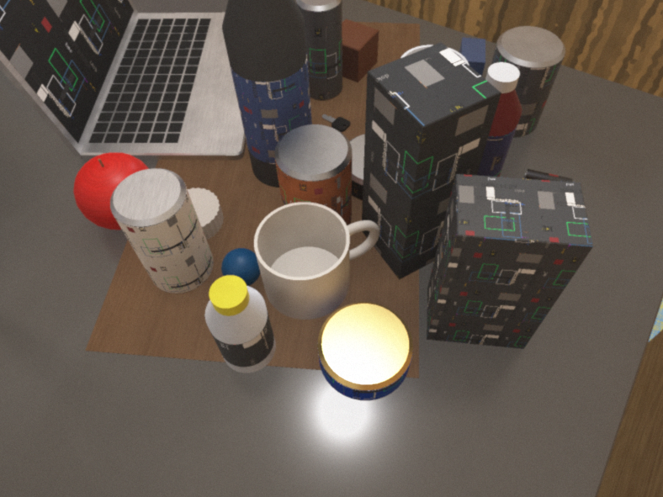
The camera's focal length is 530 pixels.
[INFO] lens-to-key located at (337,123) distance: 26.5 in
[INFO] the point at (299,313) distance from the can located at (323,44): 12.9 in
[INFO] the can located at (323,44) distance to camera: 24.7 in
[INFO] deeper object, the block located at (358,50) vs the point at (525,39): the block located at (358,50)
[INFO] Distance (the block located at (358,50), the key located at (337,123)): 3.9 in
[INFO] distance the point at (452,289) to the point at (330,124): 13.1 in
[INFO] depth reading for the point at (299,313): 20.0 in
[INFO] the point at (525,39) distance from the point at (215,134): 14.8 in
